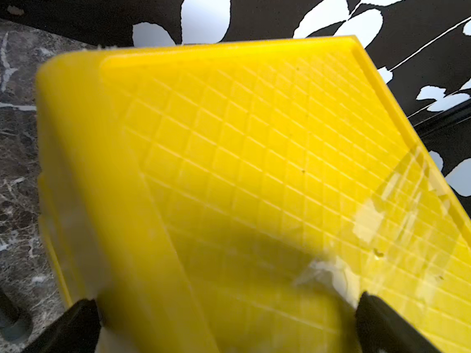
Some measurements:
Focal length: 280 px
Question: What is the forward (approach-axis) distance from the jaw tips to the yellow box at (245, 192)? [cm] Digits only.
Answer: 1.5

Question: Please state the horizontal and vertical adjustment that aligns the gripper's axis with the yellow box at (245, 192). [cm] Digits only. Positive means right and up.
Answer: 0.7, 3.5

